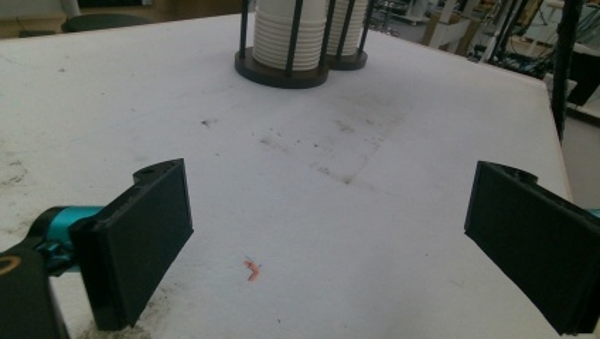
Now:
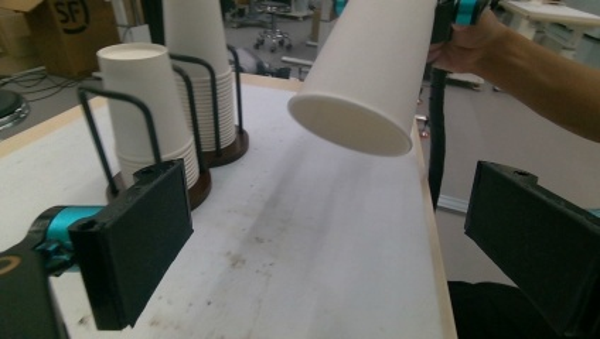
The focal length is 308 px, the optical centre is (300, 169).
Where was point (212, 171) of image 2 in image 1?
[329, 71]
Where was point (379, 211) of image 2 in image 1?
[502, 138]
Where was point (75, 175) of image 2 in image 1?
[210, 46]
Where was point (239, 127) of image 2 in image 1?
[359, 49]
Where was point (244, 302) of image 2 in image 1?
[350, 154]
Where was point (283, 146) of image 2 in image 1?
[399, 73]
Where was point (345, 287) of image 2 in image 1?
[459, 176]
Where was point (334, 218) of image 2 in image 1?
[450, 129]
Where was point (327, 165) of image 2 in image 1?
[445, 96]
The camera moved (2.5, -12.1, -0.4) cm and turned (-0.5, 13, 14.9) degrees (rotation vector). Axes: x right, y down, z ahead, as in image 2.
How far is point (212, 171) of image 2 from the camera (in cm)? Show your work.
Match in image 1: (329, 71)
Lens distortion: small
With the camera's turn undone = (329, 71) rotated by (0.5, -13, -14.9) degrees = (232, 72)
Shift in y = 72 - 171 = -99 px
Pixels from centre = 72 - 169 = -97 px
Depth = (focal length * move down - pixels from centre * move ahead) / shift = (308 * (-12.1) - (-97) * (-0.4)) / (-99) = (-3726.8 - 38.8) / (-99) = -3765.6 / (-99) = 38.0 cm
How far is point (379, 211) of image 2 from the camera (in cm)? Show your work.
Match in image 1: (502, 138)
Lens distortion: small
With the camera's turn undone = (502, 138) rotated by (0.5, -13, -14.9) degrees = (402, 102)
Shift in y = 102 - 211 = -109 px
Pixels from centre = 102 - 169 = -67 px
Depth = (focal length * move down - pixels from centre * move ahead) / shift = (308 * (-12.1) - (-67) * (-0.4)) / (-109) = (-3726.8 - 26.8) / (-109) = -3753.6 / (-109) = 34.4 cm
